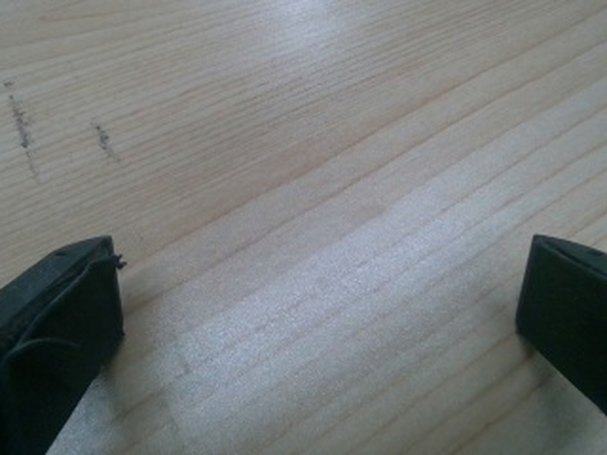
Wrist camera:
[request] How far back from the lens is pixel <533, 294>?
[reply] 8.5 centimetres.
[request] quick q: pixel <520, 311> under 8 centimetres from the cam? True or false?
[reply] False.
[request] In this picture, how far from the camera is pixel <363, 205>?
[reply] 11.3 centimetres.
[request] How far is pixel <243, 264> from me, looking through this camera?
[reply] 10.3 centimetres.
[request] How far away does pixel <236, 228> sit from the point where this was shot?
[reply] 10.7 centimetres.
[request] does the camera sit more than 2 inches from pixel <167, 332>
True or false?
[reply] True.
